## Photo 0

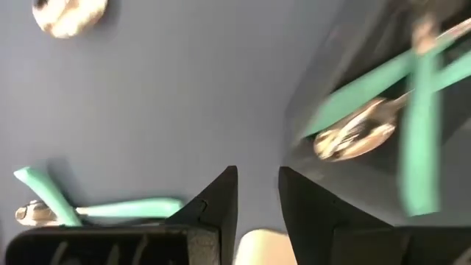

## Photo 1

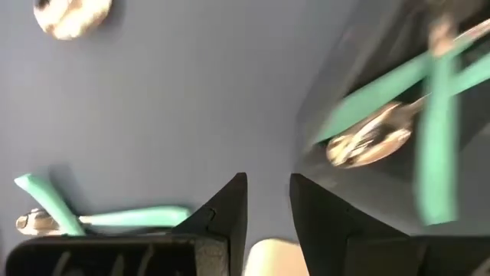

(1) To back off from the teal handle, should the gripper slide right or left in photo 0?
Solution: right
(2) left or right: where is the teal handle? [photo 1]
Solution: left
